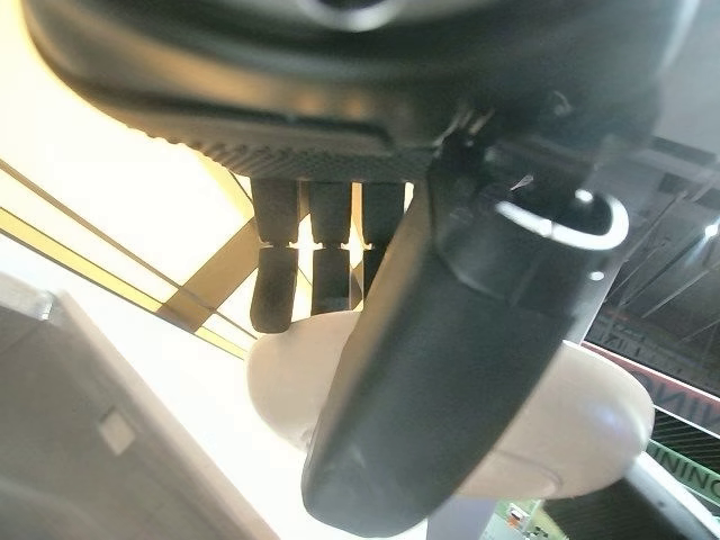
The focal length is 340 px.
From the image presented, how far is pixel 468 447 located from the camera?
0.07 metres

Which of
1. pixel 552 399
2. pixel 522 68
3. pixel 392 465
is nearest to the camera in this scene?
pixel 522 68

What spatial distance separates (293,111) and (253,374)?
0.09m

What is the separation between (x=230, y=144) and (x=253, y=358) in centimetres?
7.9

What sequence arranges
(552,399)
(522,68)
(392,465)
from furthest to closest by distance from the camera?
(552,399), (392,465), (522,68)

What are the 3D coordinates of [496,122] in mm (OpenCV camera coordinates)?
(19, -25, 54)

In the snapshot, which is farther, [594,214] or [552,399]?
[552,399]

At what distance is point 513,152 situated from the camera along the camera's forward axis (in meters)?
0.05

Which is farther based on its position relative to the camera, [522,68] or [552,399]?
[552,399]

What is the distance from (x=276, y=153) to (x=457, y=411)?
0.06 meters

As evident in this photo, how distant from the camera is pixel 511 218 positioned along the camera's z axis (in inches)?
2.01

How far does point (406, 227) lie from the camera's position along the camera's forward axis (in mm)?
62

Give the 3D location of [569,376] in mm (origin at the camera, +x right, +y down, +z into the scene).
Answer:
(57, 27, 100)

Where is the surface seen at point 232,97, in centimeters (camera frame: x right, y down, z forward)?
(-2.2, -3.0, 5.5)

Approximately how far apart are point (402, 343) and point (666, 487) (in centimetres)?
14.5

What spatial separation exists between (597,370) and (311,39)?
4.36 inches

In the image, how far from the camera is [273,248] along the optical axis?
12.5cm

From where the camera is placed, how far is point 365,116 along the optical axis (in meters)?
0.06

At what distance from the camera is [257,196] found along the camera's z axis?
11.6 cm

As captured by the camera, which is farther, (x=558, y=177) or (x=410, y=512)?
(x=410, y=512)

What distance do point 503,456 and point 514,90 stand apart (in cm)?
10.8

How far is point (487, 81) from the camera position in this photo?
0.163ft

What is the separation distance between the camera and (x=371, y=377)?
0.218 feet
